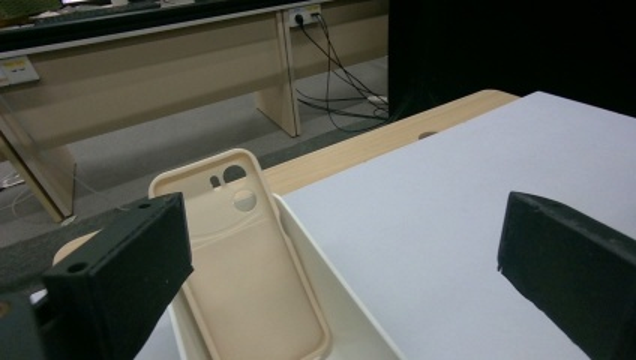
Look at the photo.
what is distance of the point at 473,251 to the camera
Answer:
I'd say 32.5 cm.
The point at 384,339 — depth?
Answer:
15.3 cm, roughly.
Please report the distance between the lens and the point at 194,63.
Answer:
About 141.3 cm from the camera.
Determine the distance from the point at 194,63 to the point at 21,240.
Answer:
I'd say 102.4 cm.
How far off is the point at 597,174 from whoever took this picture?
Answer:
Maybe 40.7 cm.
